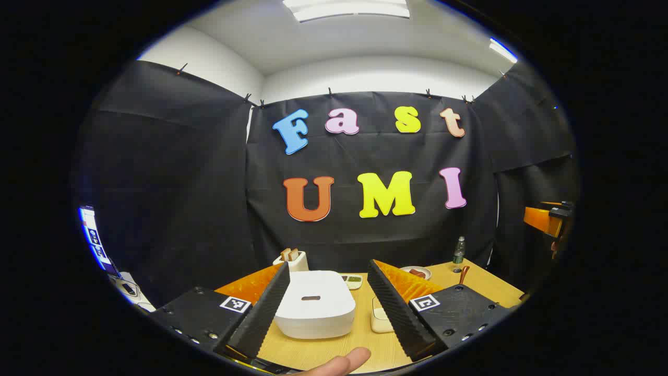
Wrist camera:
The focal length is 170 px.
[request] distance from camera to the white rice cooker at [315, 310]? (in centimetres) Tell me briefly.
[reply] The camera is separated from the white rice cooker at [315, 310] by 29.1 cm.
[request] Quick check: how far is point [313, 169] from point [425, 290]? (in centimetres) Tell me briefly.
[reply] The distance from point [313, 169] to point [425, 290] is 95.3 cm.
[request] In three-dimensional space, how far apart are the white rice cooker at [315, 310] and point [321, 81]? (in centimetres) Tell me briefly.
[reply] The distance of the white rice cooker at [315, 310] from point [321, 81] is about 192.4 cm.
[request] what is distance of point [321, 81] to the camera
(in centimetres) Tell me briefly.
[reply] The estimated depth of point [321, 81] from the camera is 135.9 cm.
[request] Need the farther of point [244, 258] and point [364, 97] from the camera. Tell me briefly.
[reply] Comparing how far point [244, 258] and point [364, 97] are from the camera, the farther is point [364, 97].
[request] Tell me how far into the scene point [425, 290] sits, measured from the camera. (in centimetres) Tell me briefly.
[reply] In camera coordinates, point [425, 290] has a depth of 7.3 cm.
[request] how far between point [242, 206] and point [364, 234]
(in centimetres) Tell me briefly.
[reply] The vector from point [242, 206] to point [364, 234] has a length of 73.9 cm.
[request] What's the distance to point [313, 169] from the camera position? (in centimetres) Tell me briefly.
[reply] The depth of point [313, 169] is 98.5 cm.
